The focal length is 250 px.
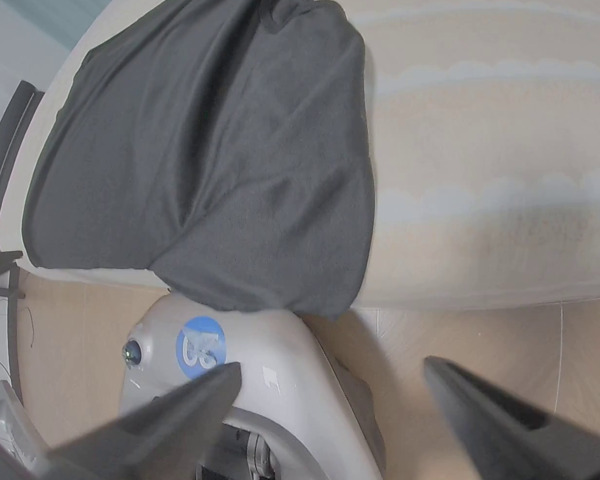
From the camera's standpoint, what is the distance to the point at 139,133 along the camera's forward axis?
20.0cm

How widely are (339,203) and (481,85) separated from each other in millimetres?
106

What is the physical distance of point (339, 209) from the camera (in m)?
0.119

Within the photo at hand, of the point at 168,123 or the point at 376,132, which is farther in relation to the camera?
the point at 168,123

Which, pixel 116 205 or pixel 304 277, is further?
pixel 116 205

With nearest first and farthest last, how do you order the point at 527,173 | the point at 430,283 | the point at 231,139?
the point at 527,173 → the point at 430,283 → the point at 231,139

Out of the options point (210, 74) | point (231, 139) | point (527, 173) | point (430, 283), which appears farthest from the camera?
point (210, 74)

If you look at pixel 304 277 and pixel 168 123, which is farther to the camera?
pixel 168 123

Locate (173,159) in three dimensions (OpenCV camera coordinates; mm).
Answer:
(-91, -57, 168)

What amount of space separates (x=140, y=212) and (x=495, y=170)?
0.757 feet

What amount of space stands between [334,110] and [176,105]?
13.8 cm

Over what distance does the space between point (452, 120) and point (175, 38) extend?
292 millimetres

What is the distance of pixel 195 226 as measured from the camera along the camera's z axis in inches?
6.06

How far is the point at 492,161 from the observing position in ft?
0.321

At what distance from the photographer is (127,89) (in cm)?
23.5

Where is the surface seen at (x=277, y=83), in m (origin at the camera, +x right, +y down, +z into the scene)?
(-0.017, -0.103, 0.150)

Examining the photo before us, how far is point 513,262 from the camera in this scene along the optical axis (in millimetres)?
103

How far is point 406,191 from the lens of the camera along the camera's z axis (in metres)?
0.113

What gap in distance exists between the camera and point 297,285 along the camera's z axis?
0.147 metres

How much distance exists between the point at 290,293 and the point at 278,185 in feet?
0.214

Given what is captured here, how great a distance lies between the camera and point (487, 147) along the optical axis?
99mm

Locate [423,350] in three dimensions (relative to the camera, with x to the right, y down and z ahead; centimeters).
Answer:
(24.5, 22.6, 44.9)

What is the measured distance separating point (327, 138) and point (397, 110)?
4.1cm
